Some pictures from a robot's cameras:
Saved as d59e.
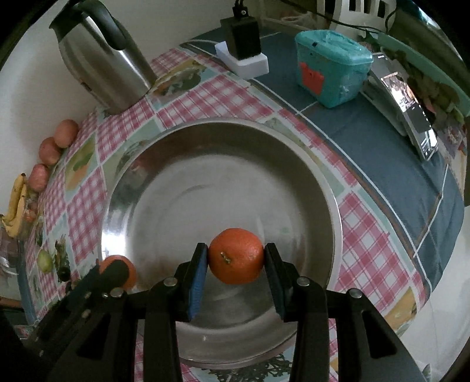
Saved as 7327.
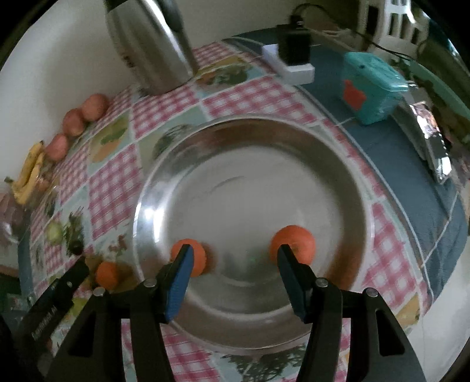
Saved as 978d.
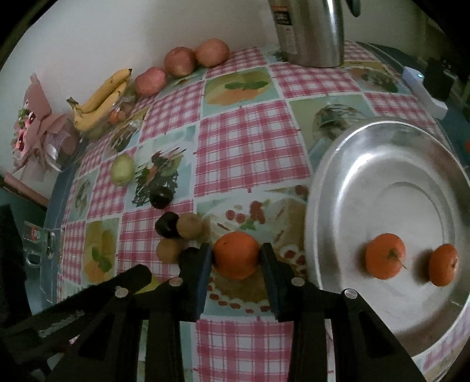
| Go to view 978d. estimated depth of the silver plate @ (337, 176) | 14 centimeters |
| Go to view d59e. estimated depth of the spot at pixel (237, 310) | 14 centimeters |
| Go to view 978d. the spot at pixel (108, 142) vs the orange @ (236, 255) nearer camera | the orange @ (236, 255) |
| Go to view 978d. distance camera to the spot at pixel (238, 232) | 13 centimeters |
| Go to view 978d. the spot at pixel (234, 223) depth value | 17 centimeters |
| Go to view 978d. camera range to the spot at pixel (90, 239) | 23 centimeters |
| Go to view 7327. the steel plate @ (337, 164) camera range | 15 centimeters |
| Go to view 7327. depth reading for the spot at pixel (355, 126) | 19 centimeters |
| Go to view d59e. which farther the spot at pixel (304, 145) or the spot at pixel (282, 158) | the spot at pixel (304, 145) |
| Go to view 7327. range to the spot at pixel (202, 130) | 19 centimeters |
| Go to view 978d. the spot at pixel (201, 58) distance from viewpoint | 29 centimeters |
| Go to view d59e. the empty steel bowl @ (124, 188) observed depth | 18 centimeters |
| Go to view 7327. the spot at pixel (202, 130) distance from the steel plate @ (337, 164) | 15 centimeters |
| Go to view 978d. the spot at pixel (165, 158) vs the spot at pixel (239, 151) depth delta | 4 centimeters |
